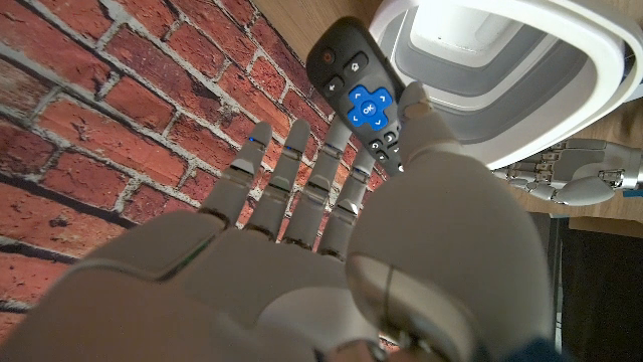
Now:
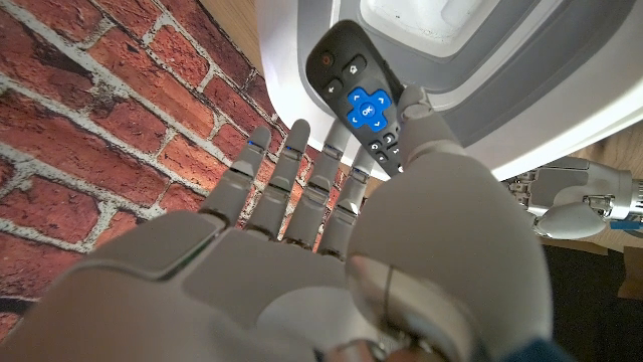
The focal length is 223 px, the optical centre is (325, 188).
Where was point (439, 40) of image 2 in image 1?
[473, 54]
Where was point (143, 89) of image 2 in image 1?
[247, 105]
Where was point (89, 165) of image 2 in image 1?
[221, 160]
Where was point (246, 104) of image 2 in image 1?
[310, 108]
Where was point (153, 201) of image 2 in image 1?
[255, 185]
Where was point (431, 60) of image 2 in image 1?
[466, 70]
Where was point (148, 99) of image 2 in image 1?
[250, 112]
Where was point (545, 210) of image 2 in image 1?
[564, 184]
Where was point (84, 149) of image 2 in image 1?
[218, 149]
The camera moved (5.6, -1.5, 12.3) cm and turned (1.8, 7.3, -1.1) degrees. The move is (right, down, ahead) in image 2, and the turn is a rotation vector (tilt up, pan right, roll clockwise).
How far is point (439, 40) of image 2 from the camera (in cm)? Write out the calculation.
Match in image 1: (473, 54)
Lens distortion: small, but non-square pixels can throw off triangulation
Depth ≈ 30.1 cm
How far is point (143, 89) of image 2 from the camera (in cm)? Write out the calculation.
Match in image 1: (247, 105)
Lens distortion: small, but non-square pixels can throw off triangulation
Depth ≈ 35.7 cm
